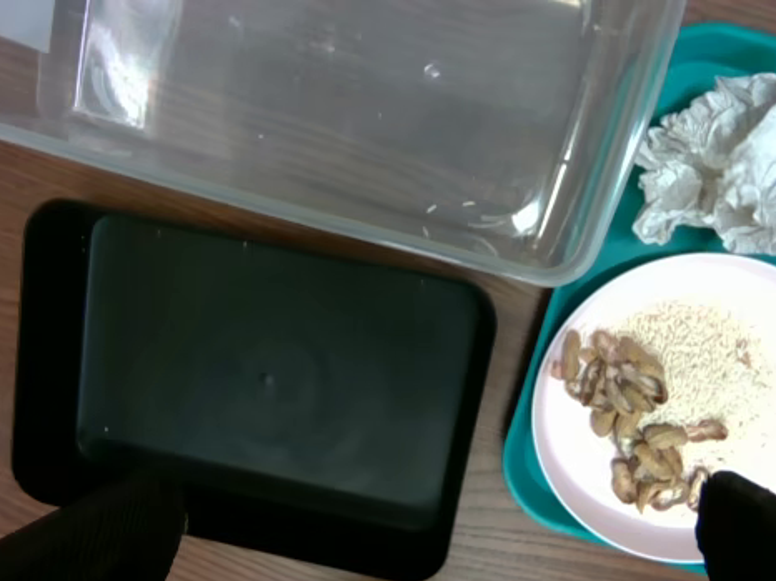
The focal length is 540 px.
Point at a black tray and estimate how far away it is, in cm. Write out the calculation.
Position in the image: (253, 368)
Endpoints: (18, 343), (469, 440)
Span in pixels = sqrt((469 - 18)^2 + (440 - 343)^2) = 461 px
Actual span ≈ 27.6 cm
Depth = focal length * actual span / span in pixels = 540 * 27.6 / 461 = 32.3 cm
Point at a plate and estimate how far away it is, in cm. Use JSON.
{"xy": [728, 282], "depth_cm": 30.3}
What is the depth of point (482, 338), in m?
0.333
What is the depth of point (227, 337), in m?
0.344
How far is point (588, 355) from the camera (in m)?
0.322
